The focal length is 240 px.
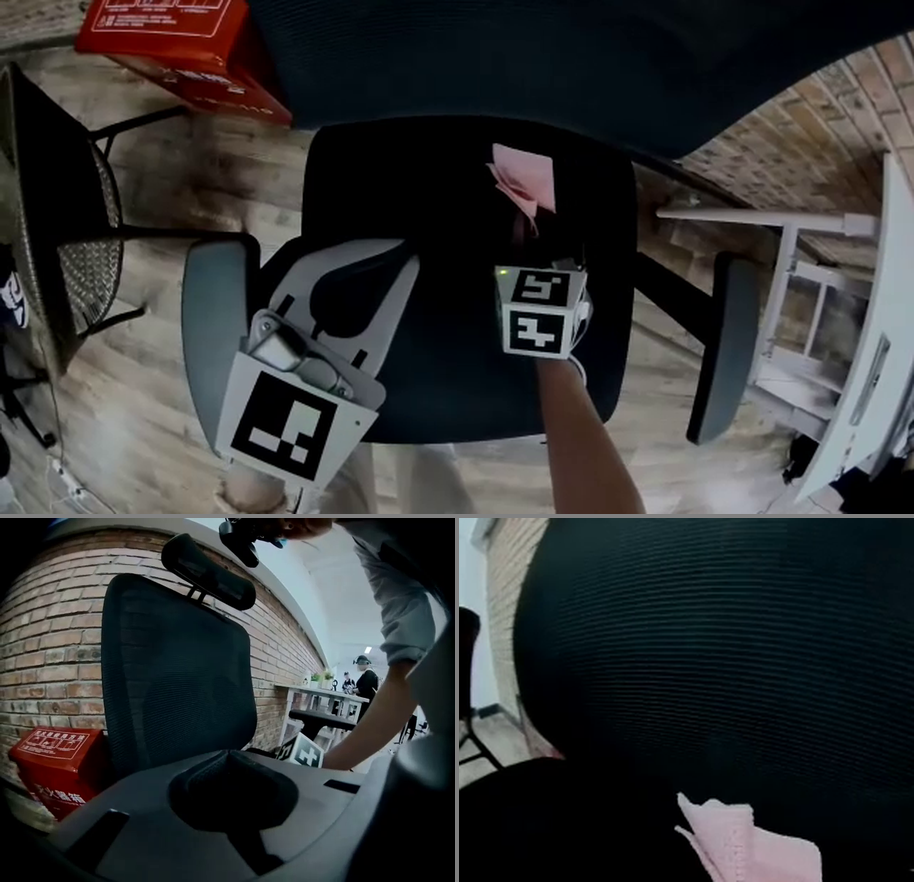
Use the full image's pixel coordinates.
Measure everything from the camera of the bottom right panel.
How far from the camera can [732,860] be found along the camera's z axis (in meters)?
0.086

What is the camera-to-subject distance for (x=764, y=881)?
81mm

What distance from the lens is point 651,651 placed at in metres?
0.194

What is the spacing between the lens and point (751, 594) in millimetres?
156

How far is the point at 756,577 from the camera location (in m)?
0.153

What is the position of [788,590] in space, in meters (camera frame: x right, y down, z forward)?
(0.060, -0.073, 0.145)

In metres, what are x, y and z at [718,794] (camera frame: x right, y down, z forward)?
(0.023, 0.071, 0.172)

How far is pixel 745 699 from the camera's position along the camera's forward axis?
0.164 meters

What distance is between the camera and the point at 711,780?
178mm

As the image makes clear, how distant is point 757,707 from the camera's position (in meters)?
0.160
